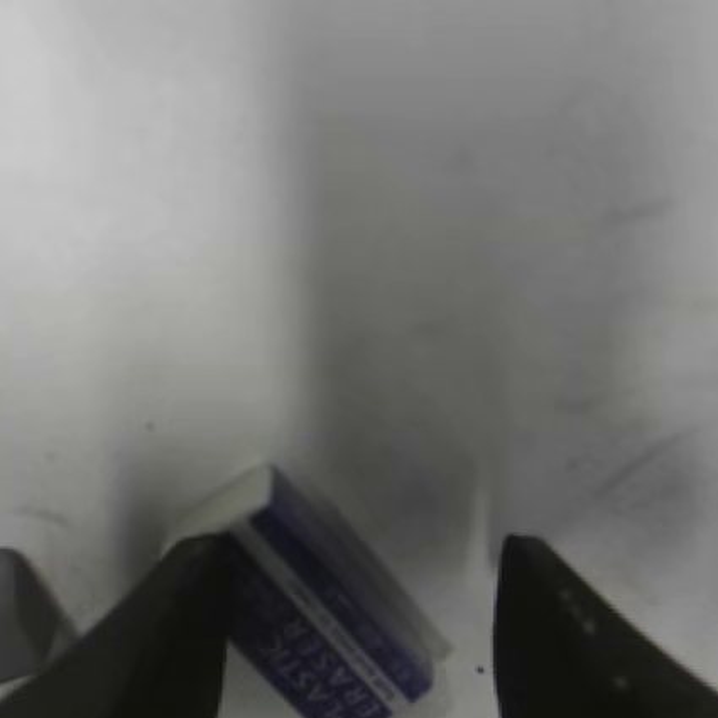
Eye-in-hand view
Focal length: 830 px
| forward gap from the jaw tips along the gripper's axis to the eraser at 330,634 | 0.006 metres |
